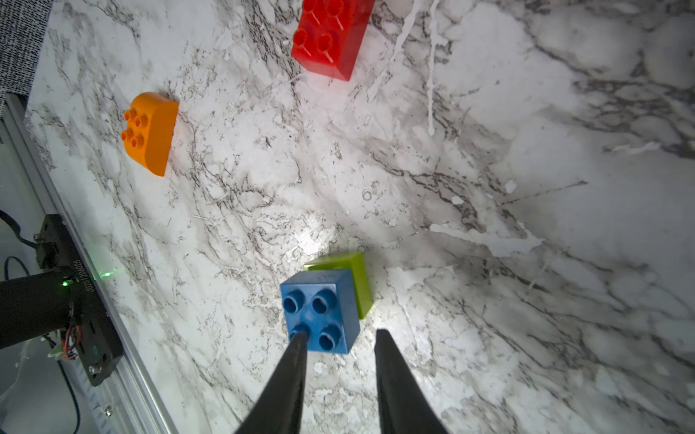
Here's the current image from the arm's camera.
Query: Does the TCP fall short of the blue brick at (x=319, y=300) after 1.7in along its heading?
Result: nope
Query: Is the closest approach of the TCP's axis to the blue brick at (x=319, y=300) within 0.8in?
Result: yep
